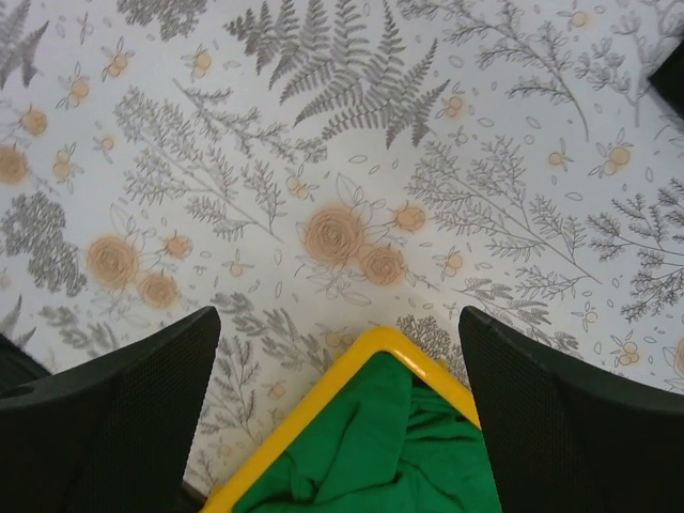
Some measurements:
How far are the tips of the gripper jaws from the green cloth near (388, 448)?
Around 16.0 centimeters
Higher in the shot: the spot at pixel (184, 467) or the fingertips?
The fingertips
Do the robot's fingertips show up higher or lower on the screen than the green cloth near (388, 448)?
Higher
